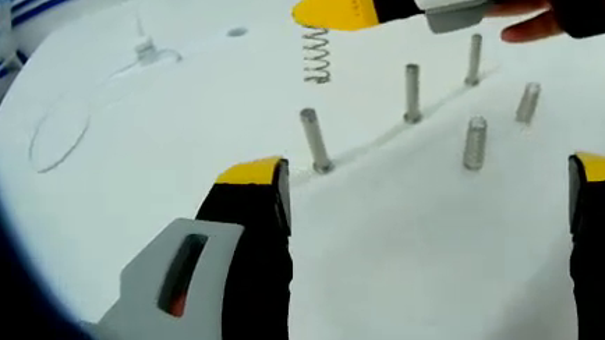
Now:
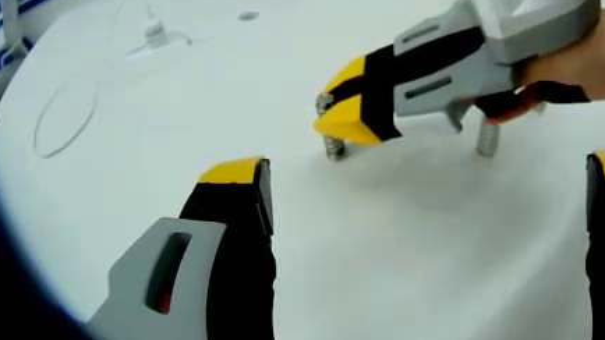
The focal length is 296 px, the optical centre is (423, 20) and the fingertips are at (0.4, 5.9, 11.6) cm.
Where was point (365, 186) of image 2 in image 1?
[356, 196]
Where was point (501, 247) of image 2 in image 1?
[497, 254]
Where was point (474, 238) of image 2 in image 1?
[466, 247]
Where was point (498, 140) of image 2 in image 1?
[485, 151]
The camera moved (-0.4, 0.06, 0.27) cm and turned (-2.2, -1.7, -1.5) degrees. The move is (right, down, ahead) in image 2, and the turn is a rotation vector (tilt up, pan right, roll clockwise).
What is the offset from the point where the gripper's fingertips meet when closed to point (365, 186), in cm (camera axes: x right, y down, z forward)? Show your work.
In image 1: (356, 196)
Lens distortion: too large to triangulate
Depth by eye ≈ 18.5 cm
Right of the camera ≈ -4.1 cm
Down from the camera ≈ 11.8 cm
From the fingertips = (right, down, depth) − fingertips = (-4.1, 11.8, 18.5) − (0.4, 5.9, 11.6) = (-4.5, 5.9, 6.9) cm
Is that point where the fingertips would close? no
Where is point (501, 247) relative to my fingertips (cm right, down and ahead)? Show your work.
In image 1: (497, 254)
Lens distortion: too large to triangulate
Depth by eye ≈ 14.0 cm
Right of the camera ≈ 4.9 cm
Down from the camera ≈ 14.2 cm
From the fingertips = (right, down, depth) − fingertips = (4.9, 14.2, 14.0) − (0.4, 5.9, 11.6) = (4.5, 8.3, 2.4) cm
Is that point where the fingertips would close? no
